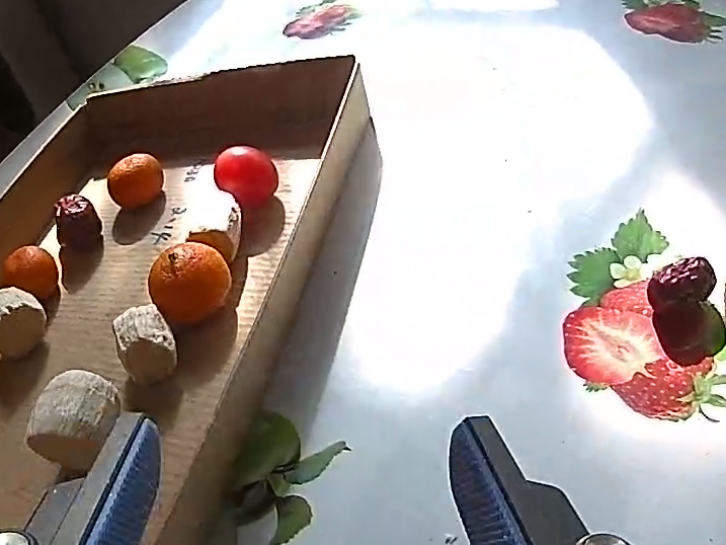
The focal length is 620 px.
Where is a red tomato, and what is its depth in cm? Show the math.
Position in the image: (246, 173)
Edge pixels: (221, 153), (274, 198)
Apparent span = √((274 - 221)² + (198 - 153)²) = 70 px
Actual span ≈ 3.4 cm
Distance from the camera = focal length × actual span / apparent span = 620 × 3.4 / 70 = 30.1 cm
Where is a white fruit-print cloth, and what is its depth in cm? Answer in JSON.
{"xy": [514, 72], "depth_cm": 33.4}
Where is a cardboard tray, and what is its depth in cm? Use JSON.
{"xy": [312, 214], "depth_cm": 25.9}
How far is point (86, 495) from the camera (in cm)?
8.6
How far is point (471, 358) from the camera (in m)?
0.21
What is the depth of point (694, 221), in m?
0.22
